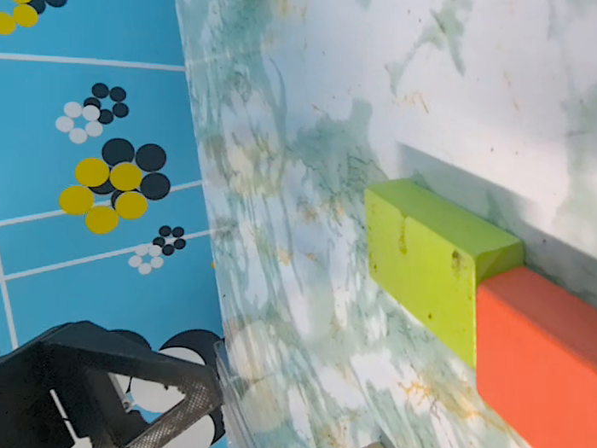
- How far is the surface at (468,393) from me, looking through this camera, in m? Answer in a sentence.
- The image puts the surface at (468,393) at a depth of 0.163 m.
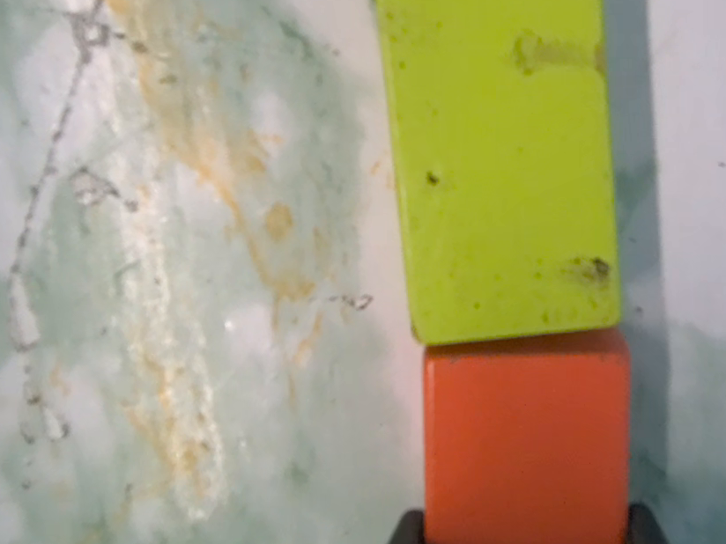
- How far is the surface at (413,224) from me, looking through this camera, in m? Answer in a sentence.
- The image puts the surface at (413,224) at a depth of 0.078 m.
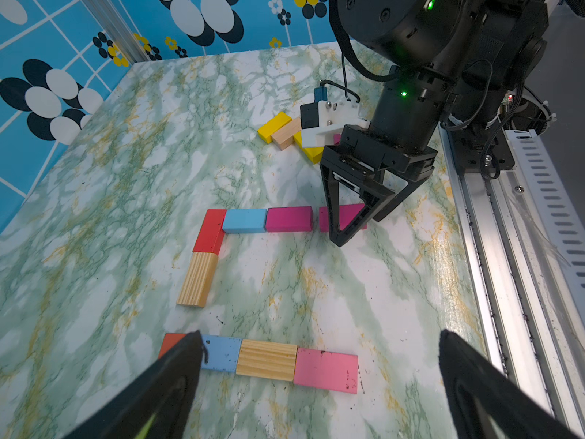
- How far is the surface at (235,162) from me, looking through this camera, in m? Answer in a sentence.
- The image puts the surface at (235,162) at a depth of 0.415 m.
